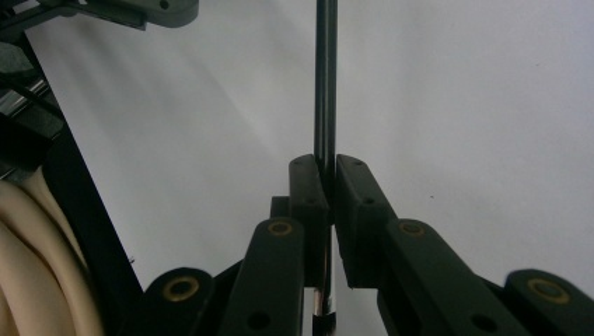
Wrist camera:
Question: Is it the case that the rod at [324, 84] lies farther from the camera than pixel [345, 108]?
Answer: no

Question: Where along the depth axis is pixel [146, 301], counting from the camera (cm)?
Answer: around 5.3 centimeters

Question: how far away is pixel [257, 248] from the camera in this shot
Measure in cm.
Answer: around 6.4 centimeters

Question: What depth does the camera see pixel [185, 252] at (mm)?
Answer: around 164 millimeters

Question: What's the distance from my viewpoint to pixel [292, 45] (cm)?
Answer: around 17.1 centimeters

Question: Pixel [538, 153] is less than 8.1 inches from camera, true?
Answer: yes

